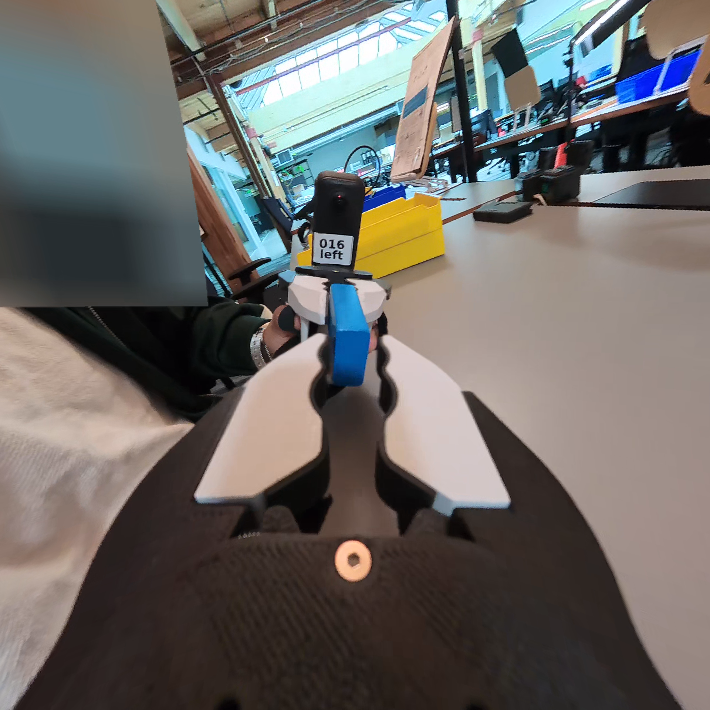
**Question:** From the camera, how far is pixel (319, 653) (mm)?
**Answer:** 41

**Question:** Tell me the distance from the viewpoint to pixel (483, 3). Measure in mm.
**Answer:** 4993

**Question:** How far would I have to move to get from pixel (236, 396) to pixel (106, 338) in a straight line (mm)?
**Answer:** 271

